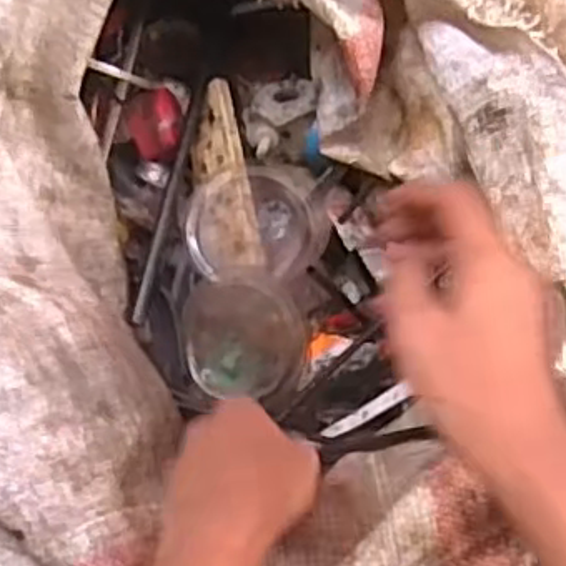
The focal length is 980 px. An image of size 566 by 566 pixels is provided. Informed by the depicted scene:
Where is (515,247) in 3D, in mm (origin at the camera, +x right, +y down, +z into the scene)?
(124, -20, 520)

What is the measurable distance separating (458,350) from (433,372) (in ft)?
0.044

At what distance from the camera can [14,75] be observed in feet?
2.012

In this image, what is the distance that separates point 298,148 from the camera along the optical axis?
703mm

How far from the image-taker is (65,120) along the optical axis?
0.626 meters

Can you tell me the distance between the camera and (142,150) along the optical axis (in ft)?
2.300

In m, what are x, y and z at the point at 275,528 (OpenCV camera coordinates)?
(-0.003, 0.110, 0.457)

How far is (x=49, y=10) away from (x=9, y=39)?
0.114 feet

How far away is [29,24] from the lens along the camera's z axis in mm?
604

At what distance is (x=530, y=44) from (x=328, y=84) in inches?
5.46

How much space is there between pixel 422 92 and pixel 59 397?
0.959 ft

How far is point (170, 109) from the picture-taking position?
0.693m

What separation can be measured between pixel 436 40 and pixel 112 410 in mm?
295

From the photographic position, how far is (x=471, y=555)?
1.738ft

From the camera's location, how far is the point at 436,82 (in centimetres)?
59.7

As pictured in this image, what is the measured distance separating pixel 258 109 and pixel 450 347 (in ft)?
1.089

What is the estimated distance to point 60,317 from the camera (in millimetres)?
572

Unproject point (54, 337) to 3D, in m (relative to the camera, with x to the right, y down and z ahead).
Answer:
(-0.130, 0.030, 0.571)
